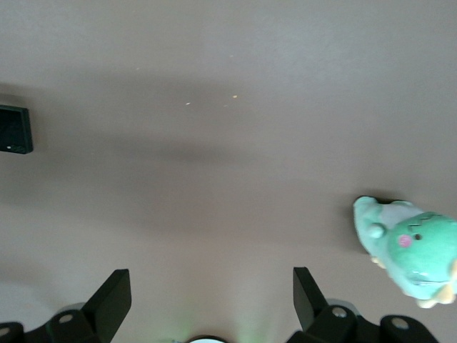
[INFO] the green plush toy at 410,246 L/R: Right
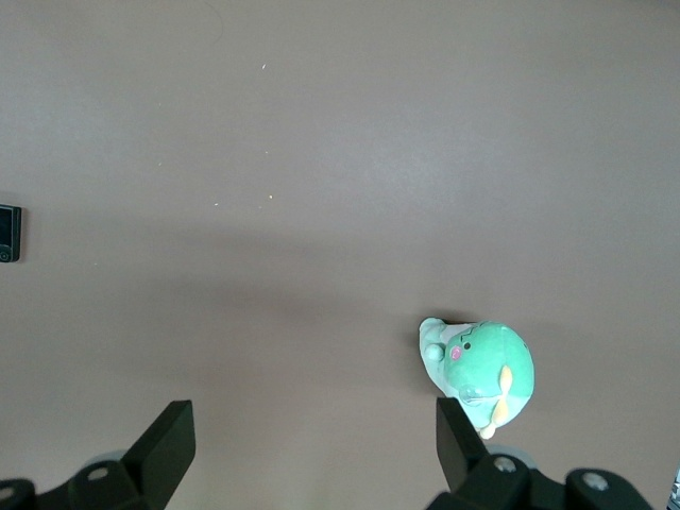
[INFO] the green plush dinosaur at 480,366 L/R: Right
